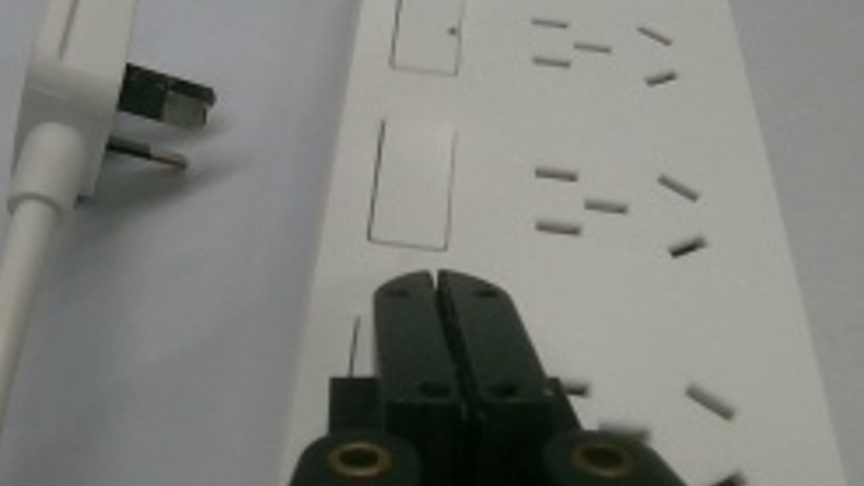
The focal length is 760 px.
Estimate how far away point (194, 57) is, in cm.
18.8
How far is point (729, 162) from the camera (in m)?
0.148
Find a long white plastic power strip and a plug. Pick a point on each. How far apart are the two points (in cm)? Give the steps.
Long white plastic power strip: pixel (550, 166), depth ≈ 14.4 cm
Plug: pixel (85, 85), depth ≈ 13.6 cm
Difference in the image plane ≈ 8.6 cm
Depth difference = 14.4 - 13.6 = 0.8 cm
Distance = √(difference in the image plane² + depth difference²) = √(8.6² + 0.8²) = 8.6 cm
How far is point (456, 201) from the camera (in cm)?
13.7
